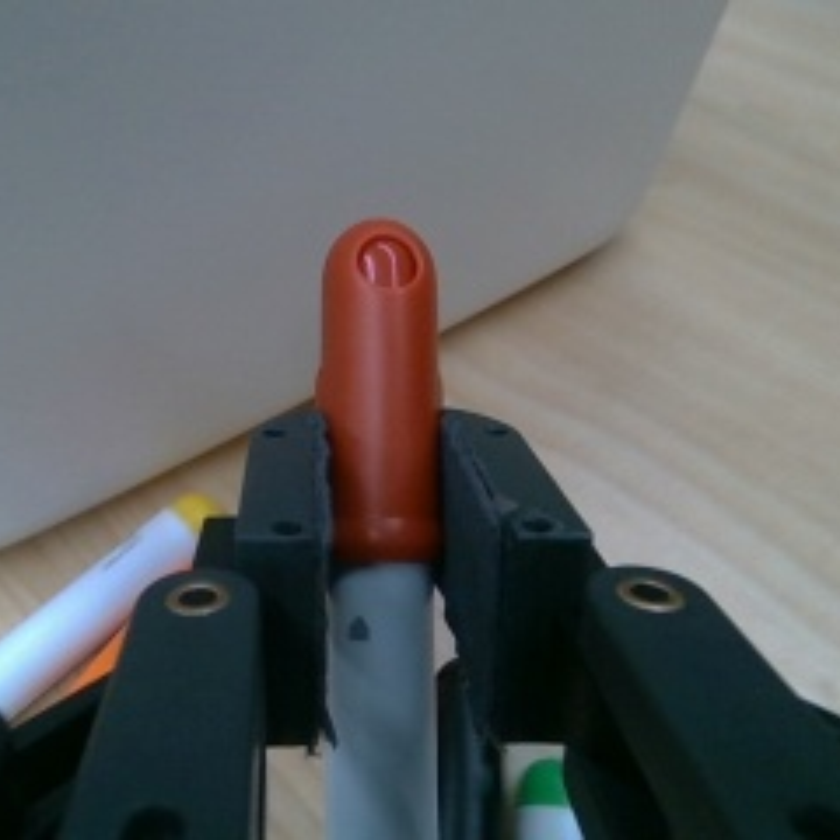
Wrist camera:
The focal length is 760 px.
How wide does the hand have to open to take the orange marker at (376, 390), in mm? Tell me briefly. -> A grasp on the orange marker at (376, 390) requires a jaw opening of about 18 mm.
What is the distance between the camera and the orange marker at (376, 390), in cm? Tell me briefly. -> The range from the camera to the orange marker at (376, 390) is 10.3 cm.
